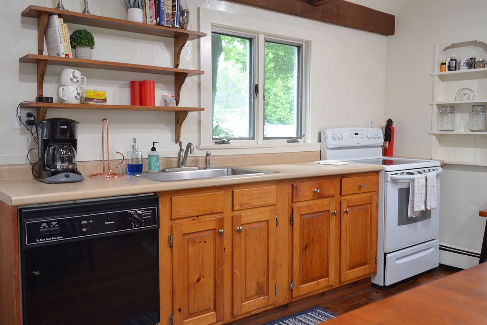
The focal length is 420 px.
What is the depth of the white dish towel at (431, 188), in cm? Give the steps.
Edge pixels: (431, 171), (431, 210)
Real size: about 29.9 cm
Size in the image = 210 - 171 = 39 px
Distance from the camera = focal length * real size / size in the image = 420 * 29.9 / 39 = 322.0 cm
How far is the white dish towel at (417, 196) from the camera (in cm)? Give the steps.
Edge pixels: (418, 174), (416, 216)
Real size: about 32.0 cm
Size in the image = sqrt((418 - 416)^2 + (216 - 174)^2) = 42 px
Distance from the camera = focal length * real size / size in the image = 420 * 32.0 / 42 = 320.0 cm
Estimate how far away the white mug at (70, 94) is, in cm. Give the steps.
Edge pixels: (58, 94), (81, 94)
Real size: about 11.9 cm
Size in the image = 81 - 58 = 23 px
Distance from the camera = focal length * real size / size in the image = 420 * 11.9 / 23 = 217.3 cm
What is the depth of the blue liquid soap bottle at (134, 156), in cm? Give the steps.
Edge pixels: (134, 138), (134, 175)
Real size: about 22.2 cm
Size in the image = 175 - 138 = 37 px
Distance from the camera = focal length * real size / size in the image = 420 * 22.2 / 37 = 252.0 cm
